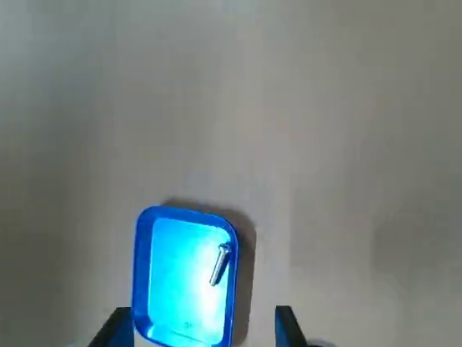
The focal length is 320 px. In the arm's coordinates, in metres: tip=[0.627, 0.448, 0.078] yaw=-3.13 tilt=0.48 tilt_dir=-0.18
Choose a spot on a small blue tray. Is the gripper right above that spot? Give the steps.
Small blue tray: at (174, 284)
Where the gripper would land: (262, 276)
Gap right in the image ≈ -0.069 m
Gap up in the image ≈ -0.012 m
Image right, in the arm's axes = (cos(yaw), sin(yaw)) = (cos(-3.13), sin(-3.13)) = (-1.000, -0.012)
Image up, in the arm's axes = (-sin(yaw), cos(yaw)) = (0.012, -1.000)
Move = gap right × image right + gap up × image up = -0.069 × (-1.000, -0.012) + (-0.012) × (0.012, -1.000) = (0.069, 0.013) m
New position = tip + move = (0.627, 0.448) + (0.069, 0.013) = (0.696, 0.461) m
Distance to move = √(0.069² + 0.013²) = 0.070 m
Lined up (within 0.02 m)? 0.070 ≥ 0.02, so no
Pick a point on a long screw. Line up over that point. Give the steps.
Long screw: at (220, 264)
Where the gripper would land: (262, 276)
Gap right in the image ≈ -0.027 m
Gap up in the image ≈ 0.008 m
Image right, in the arm's axes = (cos(yaw), sin(yaw)) = (cos(-3.13), sin(-3.13)) = (-1.000, -0.012)
Image up, in the arm's axes = (-sin(yaw), cos(yaw)) = (0.012, -1.000)
Move = gap right × image right + gap up × image up = -0.027 × (-1.000, -0.012) + 0.008 × (0.012, -1.000) = (0.027, -0.008) m
New position = tip + move = (0.627, 0.448) + (0.027, -0.008) = (0.654, 0.440) m
Distance to move = √(0.027² + (-0.008)²) = 0.028 m
Lined up already (within 0.02 m)? 0.028 ≥ 0.02, so no
